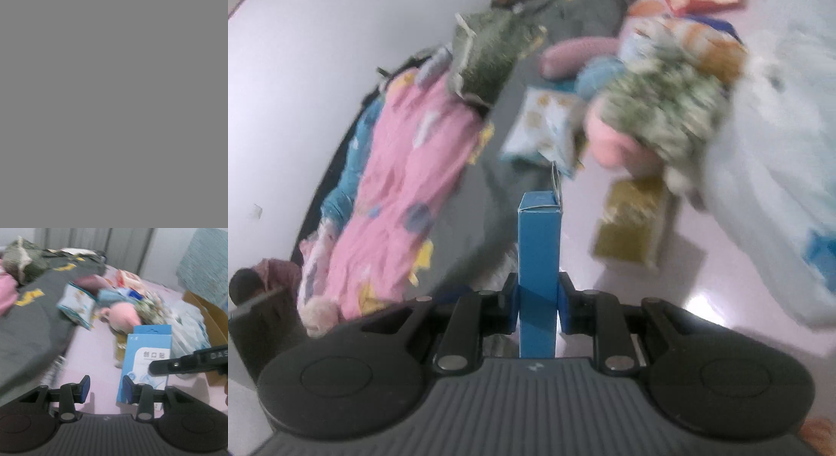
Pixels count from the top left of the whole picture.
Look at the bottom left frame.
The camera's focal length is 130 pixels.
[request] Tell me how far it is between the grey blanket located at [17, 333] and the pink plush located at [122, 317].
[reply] 8.7 inches
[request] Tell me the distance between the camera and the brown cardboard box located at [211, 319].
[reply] 13.0 inches
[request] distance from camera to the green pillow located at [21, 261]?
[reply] 11.1 inches
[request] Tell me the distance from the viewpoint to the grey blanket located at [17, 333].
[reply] 7.6 inches
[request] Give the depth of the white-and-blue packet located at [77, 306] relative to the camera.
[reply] 11.2 inches
